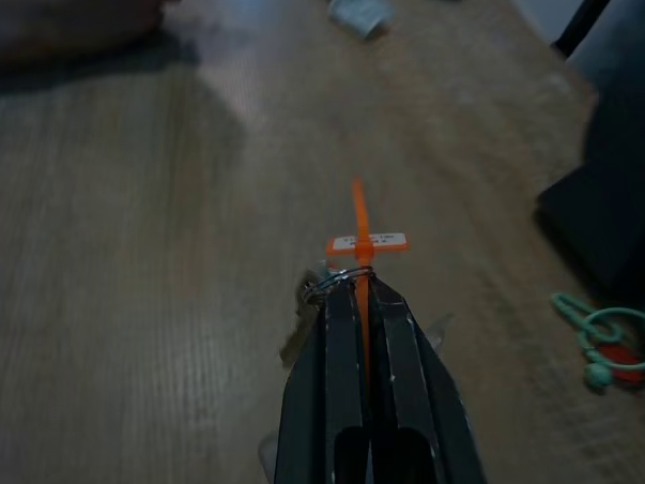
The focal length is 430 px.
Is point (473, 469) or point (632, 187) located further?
point (632, 187)

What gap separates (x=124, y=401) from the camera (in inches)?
7.63

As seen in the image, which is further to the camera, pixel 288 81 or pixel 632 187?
pixel 288 81

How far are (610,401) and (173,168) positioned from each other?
0.966ft

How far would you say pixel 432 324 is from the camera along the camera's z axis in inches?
9.65

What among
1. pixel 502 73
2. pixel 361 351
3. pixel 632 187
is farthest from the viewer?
pixel 502 73

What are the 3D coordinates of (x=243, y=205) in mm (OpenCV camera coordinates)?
(-50, -24, 276)

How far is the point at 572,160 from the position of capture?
366mm

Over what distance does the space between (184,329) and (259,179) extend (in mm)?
117

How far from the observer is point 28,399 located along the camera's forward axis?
0.616ft

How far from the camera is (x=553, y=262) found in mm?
289

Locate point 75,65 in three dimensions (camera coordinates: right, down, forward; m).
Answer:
(-0.192, -0.137, 0.334)

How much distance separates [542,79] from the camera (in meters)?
0.446

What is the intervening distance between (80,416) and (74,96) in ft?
0.763

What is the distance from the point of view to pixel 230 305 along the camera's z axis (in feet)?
0.760

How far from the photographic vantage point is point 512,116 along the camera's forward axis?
394mm

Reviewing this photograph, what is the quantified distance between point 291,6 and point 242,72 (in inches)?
5.55

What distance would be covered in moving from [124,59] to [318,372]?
1.180ft

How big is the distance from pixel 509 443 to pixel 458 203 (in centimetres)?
16.1

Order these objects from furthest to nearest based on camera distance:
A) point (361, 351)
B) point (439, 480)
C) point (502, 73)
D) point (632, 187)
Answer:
point (502, 73), point (632, 187), point (361, 351), point (439, 480)

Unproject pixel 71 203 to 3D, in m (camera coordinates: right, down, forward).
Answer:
(-0.149, -0.023, 0.254)

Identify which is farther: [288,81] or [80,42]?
[288,81]

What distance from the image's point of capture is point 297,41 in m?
0.413
